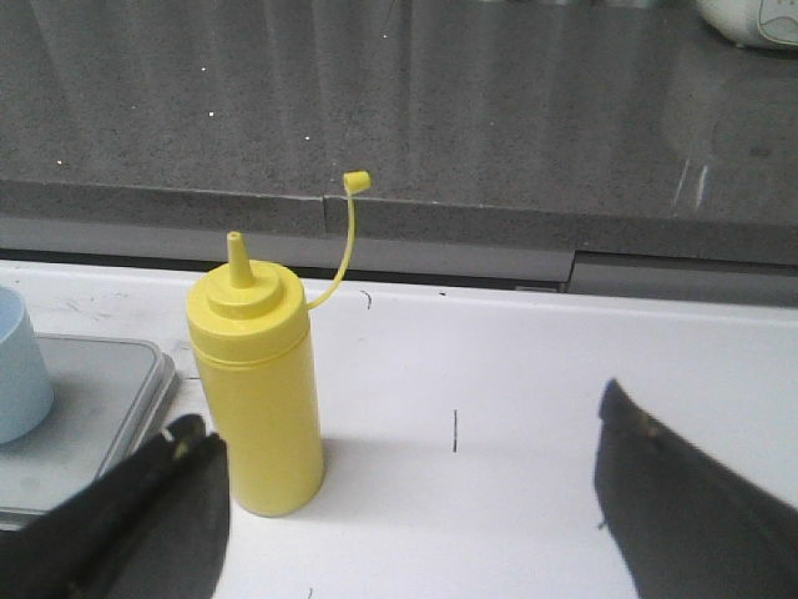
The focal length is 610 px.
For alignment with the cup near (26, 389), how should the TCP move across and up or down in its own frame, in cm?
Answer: left 23.5 centimeters, down 12.6 centimeters
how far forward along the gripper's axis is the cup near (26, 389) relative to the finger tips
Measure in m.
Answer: 0.240 meters
